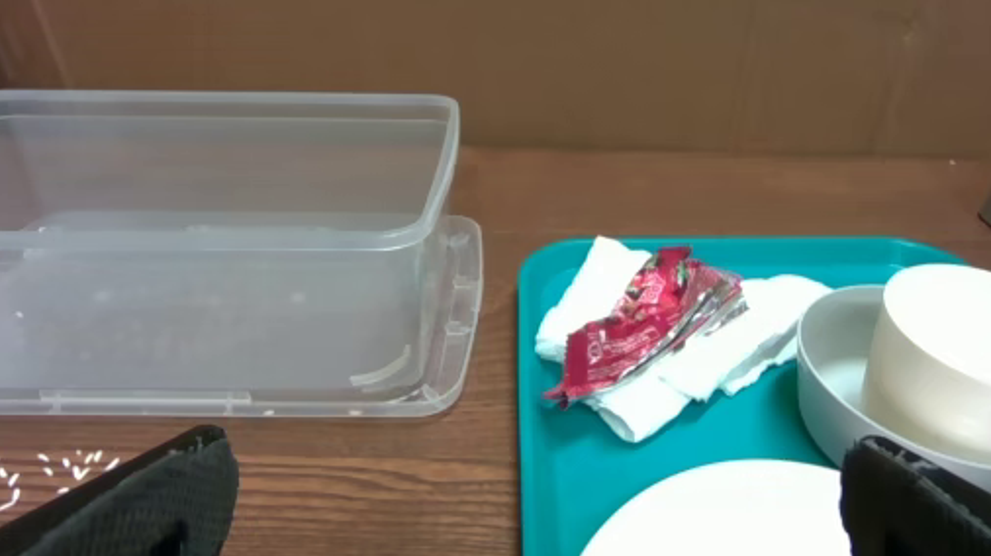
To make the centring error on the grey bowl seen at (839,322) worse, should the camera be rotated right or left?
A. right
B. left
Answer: B.
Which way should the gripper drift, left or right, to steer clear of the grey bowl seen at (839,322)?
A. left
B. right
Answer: A.
